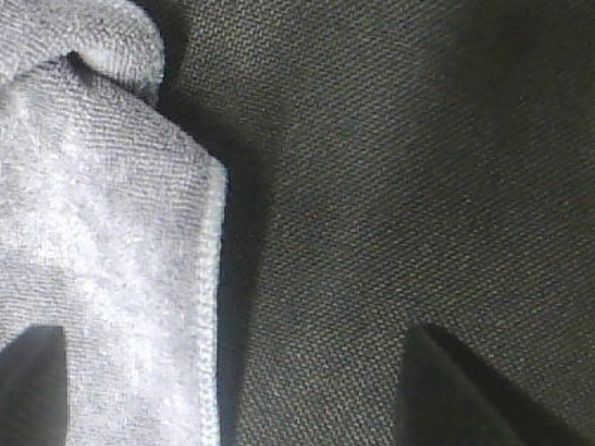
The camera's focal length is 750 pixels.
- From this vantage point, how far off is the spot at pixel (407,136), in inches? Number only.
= 8.3
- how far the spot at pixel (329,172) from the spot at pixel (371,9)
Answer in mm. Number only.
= 46
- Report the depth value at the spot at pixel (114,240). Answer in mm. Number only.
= 196
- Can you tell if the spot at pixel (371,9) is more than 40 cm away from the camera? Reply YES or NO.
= NO
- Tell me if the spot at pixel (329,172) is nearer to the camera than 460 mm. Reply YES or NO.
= YES
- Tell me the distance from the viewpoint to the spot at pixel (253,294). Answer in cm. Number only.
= 21.7
